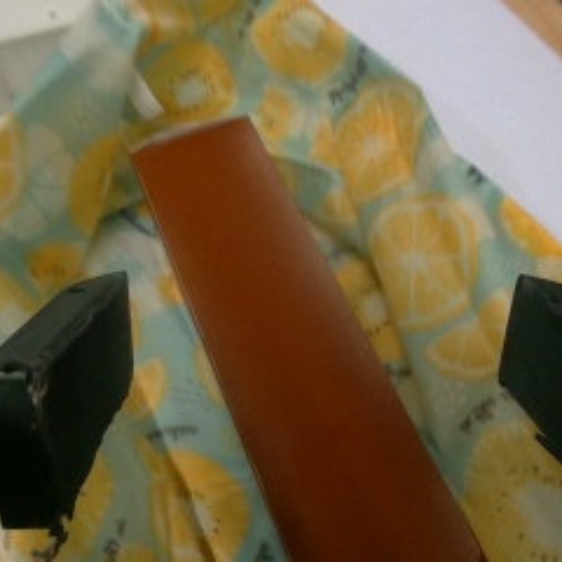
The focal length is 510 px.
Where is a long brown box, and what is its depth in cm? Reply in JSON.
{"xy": [361, 506], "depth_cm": 13.9}
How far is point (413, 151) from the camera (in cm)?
19.1
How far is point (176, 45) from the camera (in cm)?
22.6
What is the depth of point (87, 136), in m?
0.181
